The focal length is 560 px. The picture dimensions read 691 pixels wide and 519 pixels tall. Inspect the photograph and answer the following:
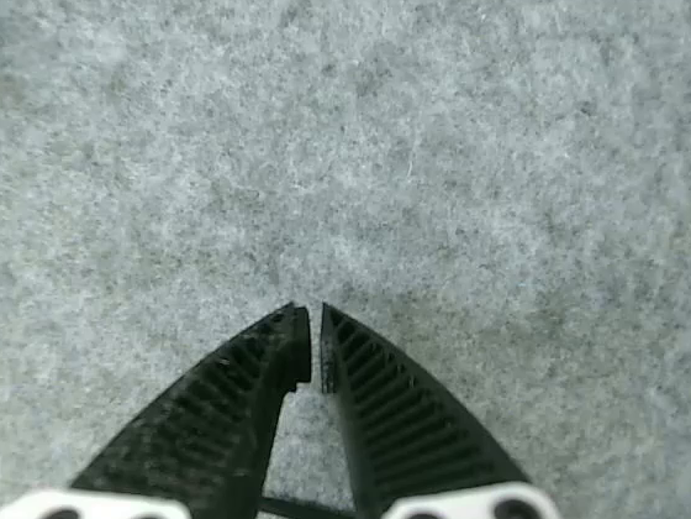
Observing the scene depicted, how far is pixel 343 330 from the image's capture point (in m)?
0.121

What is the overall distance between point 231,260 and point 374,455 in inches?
2.51

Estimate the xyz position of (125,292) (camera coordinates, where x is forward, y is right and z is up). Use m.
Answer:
(0.134, -0.054, -0.008)

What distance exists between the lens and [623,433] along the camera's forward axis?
13.7cm

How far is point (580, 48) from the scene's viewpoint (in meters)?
0.137

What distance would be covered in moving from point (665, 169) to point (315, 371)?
0.096 m

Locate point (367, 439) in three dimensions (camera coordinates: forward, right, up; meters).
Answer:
(0.093, 0.004, -0.030)

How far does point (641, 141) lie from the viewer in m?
0.137

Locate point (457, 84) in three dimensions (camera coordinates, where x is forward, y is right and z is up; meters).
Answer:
(0.136, 0.027, 0.042)

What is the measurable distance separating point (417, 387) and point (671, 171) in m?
0.085

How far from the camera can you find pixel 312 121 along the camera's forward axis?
135 mm

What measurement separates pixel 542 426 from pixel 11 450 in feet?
0.421

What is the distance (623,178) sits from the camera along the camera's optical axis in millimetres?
137

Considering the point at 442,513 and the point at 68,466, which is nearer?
the point at 442,513

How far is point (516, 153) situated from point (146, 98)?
0.090 metres

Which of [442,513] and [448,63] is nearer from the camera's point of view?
[442,513]

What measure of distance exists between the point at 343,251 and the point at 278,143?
0.030m

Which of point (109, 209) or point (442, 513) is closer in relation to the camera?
point (442, 513)

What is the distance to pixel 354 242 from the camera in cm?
13.6

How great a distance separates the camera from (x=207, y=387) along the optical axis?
10.0 centimetres

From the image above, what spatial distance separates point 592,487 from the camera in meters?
0.136
